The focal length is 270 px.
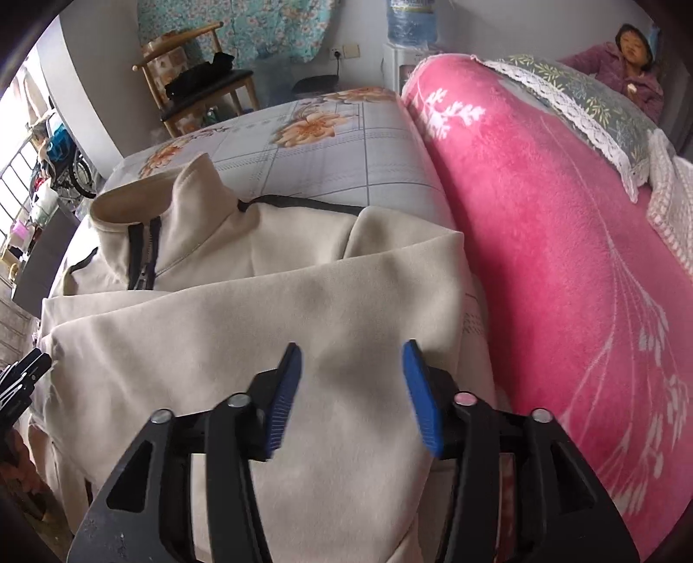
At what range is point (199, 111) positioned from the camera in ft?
3.567

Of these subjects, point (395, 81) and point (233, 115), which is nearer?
point (395, 81)

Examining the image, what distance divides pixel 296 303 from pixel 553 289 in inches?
5.89

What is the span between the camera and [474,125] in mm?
206

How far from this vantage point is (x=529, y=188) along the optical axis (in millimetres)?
155

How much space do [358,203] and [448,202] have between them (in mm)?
85

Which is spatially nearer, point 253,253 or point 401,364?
point 401,364

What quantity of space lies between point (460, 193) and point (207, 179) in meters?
0.208

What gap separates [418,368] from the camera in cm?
9.1

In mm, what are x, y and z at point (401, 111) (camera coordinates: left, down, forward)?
(-58, -213, 275)

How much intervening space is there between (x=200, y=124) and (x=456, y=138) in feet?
5.189

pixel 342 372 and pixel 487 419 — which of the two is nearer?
pixel 487 419

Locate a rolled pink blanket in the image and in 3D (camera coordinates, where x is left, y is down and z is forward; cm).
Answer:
(563, 260), at (-13.0, -1.5, 12.7)

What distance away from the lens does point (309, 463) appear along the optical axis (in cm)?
9.9

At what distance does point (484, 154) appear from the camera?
0.190 meters

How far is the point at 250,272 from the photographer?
18.1cm

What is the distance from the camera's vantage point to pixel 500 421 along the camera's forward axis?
63mm

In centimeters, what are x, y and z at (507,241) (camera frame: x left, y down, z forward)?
(-10.6, -3.0, 16.0)
